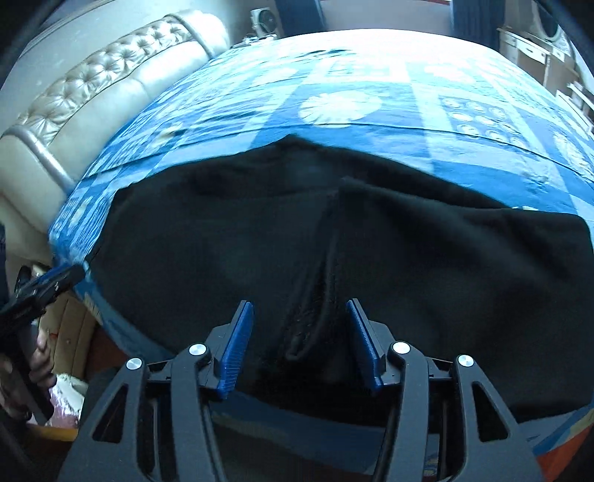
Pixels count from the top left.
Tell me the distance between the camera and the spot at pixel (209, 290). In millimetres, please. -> 160
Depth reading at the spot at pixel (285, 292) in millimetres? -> 148
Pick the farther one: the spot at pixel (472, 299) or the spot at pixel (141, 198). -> spot at pixel (141, 198)
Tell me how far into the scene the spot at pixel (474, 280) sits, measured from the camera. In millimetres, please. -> 113
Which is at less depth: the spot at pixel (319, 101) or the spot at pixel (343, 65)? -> spot at pixel (319, 101)
